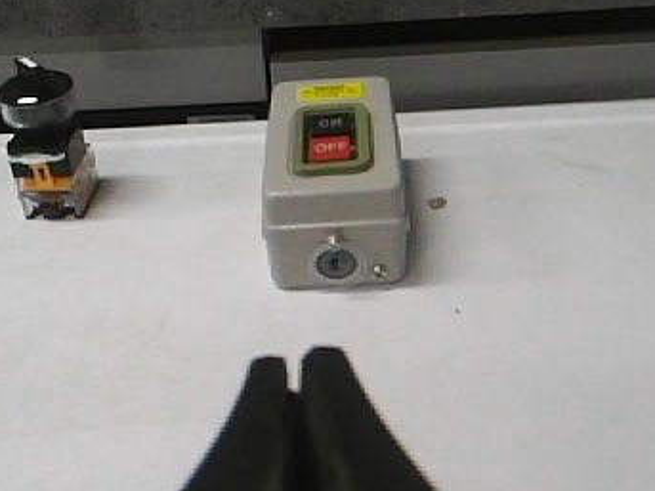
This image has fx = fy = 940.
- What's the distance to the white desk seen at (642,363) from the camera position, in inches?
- Around 13.9 inches
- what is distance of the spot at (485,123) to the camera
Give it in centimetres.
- Around 50.2 centimetres
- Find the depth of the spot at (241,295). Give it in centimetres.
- Around 39.7 centimetres
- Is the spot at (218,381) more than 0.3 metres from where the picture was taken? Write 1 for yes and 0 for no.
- 1
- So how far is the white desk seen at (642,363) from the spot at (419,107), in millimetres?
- Around 219 millimetres
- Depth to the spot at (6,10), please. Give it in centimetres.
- Around 47.4 centimetres
